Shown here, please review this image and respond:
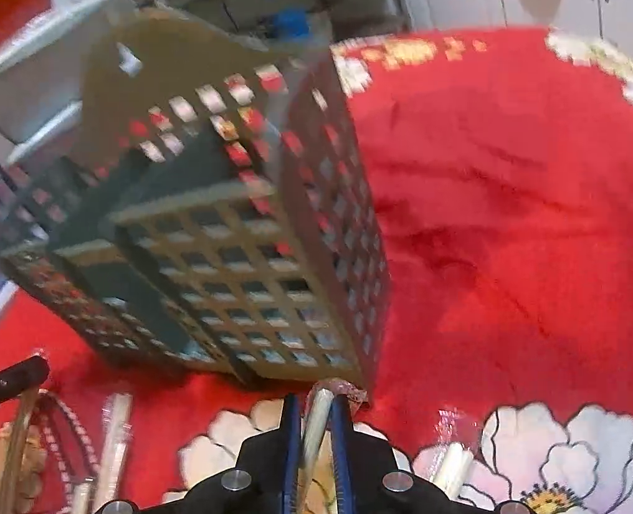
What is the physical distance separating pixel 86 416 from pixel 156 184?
16.6cm

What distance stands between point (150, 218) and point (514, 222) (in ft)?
0.548

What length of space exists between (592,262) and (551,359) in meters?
0.056

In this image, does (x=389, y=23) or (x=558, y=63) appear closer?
(x=558, y=63)

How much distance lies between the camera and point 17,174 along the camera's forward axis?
51.4 cm

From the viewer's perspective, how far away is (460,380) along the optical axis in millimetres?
142

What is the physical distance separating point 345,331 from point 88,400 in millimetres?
185

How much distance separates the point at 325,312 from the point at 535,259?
11.1 cm

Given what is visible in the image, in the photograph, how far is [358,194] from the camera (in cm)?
13.8

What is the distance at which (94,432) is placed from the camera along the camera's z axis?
0.181m

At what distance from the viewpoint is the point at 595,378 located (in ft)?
0.386

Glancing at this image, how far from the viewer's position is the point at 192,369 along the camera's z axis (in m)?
0.184

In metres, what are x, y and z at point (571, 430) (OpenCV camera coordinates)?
(0.097, 0.062, 0.110)

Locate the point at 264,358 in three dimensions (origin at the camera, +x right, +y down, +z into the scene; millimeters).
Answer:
(-22, 42, 153)

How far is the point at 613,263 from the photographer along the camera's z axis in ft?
0.470

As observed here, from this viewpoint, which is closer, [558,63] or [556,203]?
[556,203]

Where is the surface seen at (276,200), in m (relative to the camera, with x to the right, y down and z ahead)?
(-0.009, -0.013, 0.085)

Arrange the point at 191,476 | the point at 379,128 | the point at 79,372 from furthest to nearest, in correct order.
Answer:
the point at 379,128 > the point at 79,372 > the point at 191,476

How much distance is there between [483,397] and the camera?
0.134m

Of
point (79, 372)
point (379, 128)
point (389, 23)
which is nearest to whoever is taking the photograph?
point (79, 372)

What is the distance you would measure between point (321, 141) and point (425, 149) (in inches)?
6.61

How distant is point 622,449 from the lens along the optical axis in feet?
0.312

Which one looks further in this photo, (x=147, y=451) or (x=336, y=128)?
(x=147, y=451)
